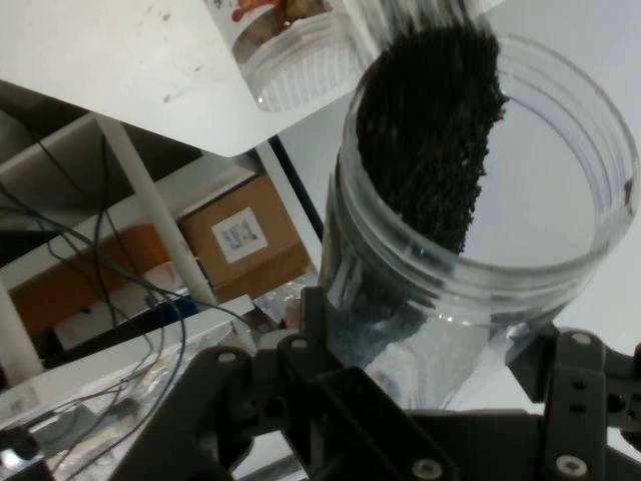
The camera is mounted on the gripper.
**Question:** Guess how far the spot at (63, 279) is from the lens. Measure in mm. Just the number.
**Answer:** 1258

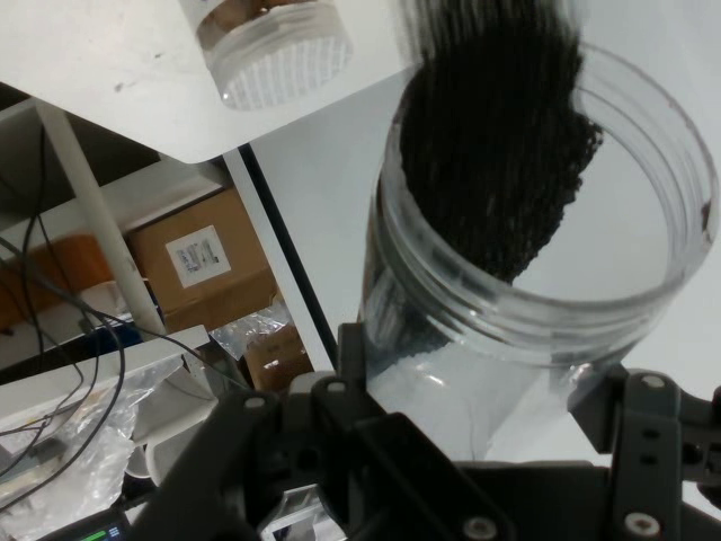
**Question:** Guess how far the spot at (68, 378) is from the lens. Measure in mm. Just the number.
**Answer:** 758

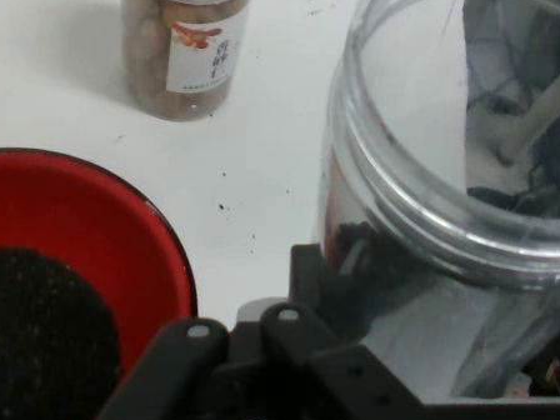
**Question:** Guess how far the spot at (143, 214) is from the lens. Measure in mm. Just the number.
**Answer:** 347

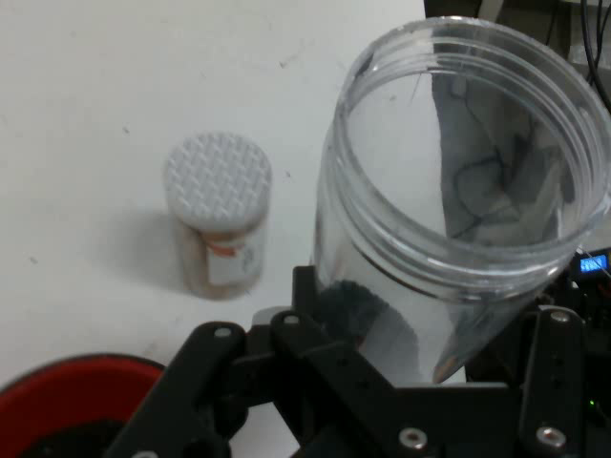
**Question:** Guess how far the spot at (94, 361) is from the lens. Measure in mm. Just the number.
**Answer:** 337

